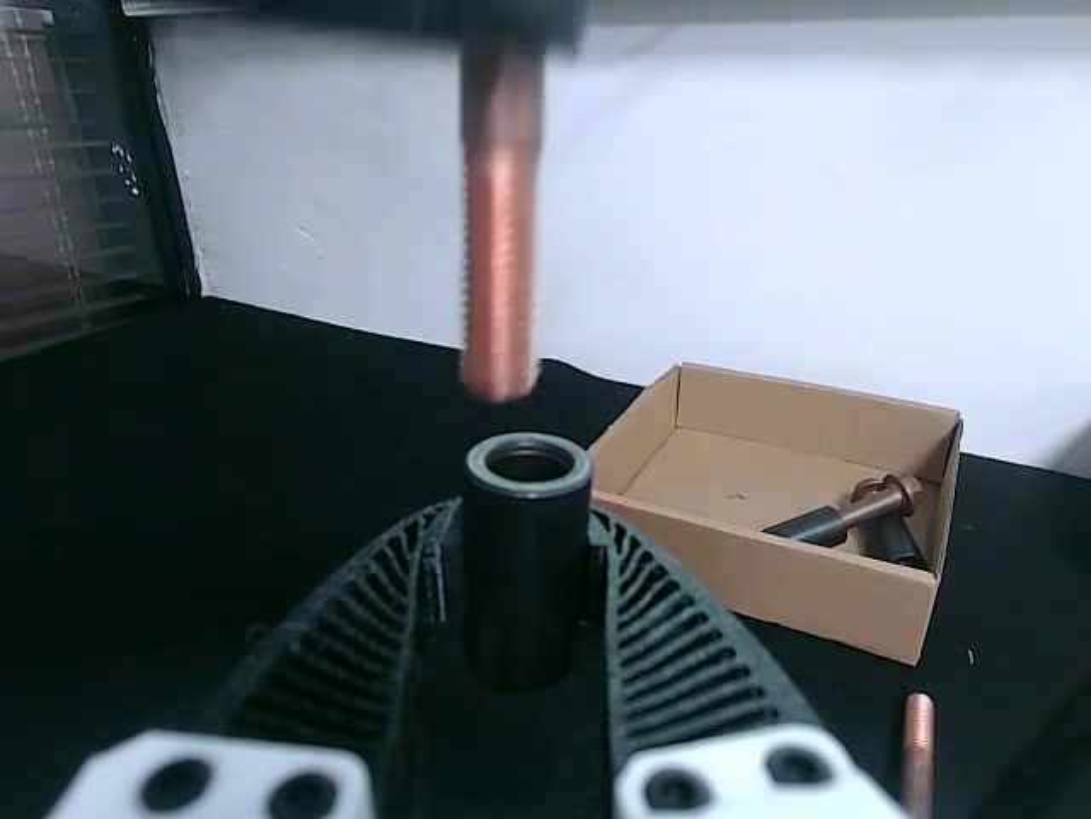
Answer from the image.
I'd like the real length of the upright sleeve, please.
Somewhere around 41mm.

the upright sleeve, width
roughly 19mm

